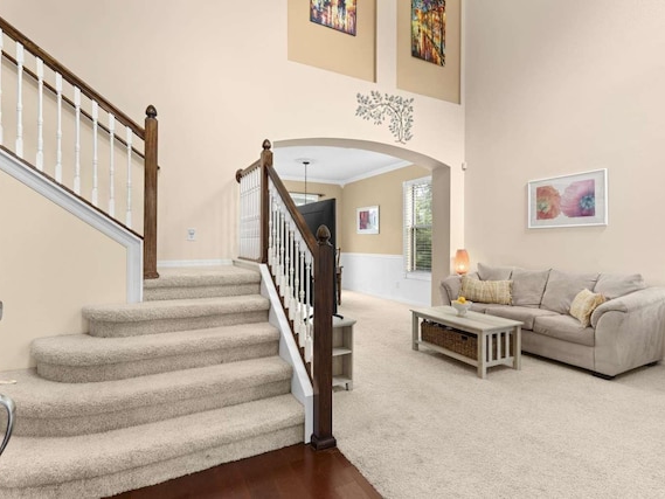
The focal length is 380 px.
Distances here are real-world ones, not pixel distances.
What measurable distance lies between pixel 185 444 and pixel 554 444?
2.05m

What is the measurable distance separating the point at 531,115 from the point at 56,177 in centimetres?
511

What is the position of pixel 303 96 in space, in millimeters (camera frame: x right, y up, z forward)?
(-347, 1845, 4532)

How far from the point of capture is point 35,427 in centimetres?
194

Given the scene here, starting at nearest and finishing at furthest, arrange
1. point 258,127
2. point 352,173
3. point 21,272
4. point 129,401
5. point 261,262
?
point 129,401, point 21,272, point 261,262, point 258,127, point 352,173

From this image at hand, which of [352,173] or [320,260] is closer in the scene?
[320,260]

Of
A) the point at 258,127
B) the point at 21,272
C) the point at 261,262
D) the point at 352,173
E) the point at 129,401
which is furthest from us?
the point at 352,173

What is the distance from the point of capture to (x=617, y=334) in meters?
3.09

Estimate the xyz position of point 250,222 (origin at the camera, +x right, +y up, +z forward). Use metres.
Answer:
(-0.82, 0.27, 3.79)

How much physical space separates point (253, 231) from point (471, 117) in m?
3.93

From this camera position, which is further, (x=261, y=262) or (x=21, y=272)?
(x=261, y=262)

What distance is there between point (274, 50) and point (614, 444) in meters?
4.71

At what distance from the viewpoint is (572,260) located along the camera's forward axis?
434 cm

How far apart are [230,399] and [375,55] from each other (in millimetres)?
4588

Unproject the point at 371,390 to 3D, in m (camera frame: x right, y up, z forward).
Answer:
(0.31, -1.12, 2.97)

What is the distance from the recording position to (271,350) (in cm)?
263

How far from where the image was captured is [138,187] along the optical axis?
149 inches

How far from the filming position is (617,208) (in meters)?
3.91

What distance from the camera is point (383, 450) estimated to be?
211 cm

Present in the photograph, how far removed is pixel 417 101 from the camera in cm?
532

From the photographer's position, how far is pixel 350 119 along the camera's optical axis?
483 centimetres

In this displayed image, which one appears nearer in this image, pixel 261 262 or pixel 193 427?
pixel 193 427

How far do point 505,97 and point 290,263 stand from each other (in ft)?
13.9
